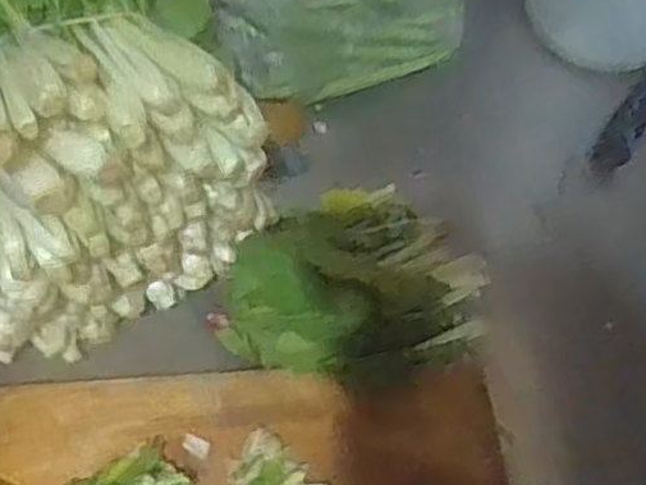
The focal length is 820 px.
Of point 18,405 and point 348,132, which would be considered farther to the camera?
point 348,132

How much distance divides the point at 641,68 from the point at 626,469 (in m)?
0.37

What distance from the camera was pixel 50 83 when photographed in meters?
0.40

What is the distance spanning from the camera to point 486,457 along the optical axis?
21.21 inches

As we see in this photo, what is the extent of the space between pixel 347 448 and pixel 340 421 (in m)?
0.02

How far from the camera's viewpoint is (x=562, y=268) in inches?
26.19

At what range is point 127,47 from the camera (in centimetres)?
46.5

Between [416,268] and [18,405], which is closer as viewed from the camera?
[18,405]

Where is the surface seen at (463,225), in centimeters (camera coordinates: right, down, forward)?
(12.0, -1.3, 72.9)

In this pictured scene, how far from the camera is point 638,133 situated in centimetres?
73.9

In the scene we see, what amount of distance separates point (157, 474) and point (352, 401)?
0.14 m

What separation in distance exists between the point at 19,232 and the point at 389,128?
0.44 m

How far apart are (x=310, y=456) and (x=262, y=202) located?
0.17 m

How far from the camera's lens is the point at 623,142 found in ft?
2.42

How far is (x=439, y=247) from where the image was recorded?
0.59 m

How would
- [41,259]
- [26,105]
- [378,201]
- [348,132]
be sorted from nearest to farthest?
[26,105] < [41,259] < [378,201] < [348,132]

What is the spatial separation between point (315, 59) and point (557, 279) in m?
0.25

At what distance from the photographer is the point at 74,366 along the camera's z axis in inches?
21.79

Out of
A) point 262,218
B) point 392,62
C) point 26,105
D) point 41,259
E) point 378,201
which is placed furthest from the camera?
point 392,62

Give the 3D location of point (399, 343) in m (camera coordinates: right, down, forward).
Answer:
(0.050, 0.068, 0.548)

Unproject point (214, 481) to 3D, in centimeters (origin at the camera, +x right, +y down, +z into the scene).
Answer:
(-6.8, 14.9, 49.7)

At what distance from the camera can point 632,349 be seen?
0.64 meters

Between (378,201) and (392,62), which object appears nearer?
(378,201)
